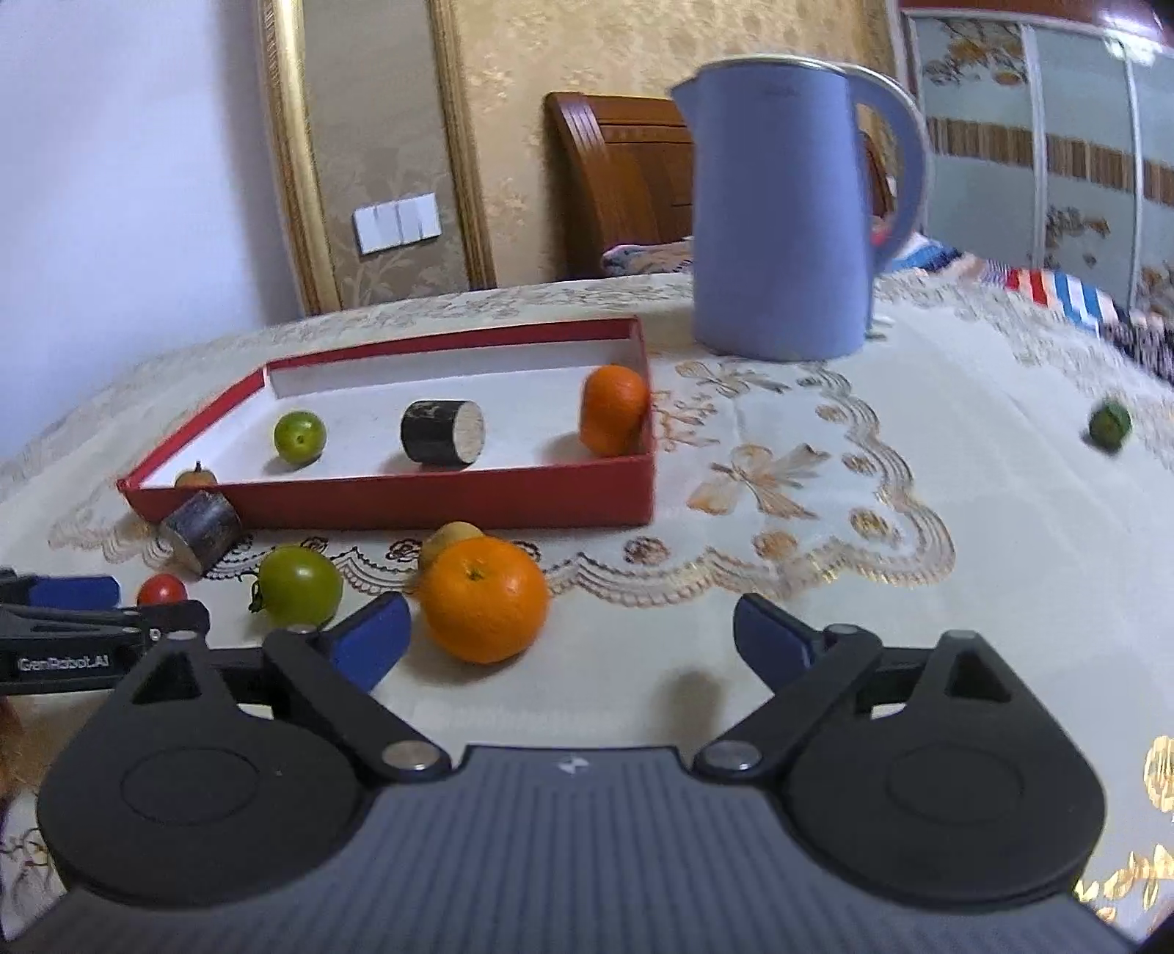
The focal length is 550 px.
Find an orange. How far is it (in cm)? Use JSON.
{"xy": [483, 594], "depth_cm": 16.7}
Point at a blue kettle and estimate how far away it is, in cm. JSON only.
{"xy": [789, 256], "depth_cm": 35.1}
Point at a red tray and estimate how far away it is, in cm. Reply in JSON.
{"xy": [532, 475], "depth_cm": 22.3}
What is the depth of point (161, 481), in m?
0.298
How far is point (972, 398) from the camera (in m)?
0.301
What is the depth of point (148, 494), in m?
0.254
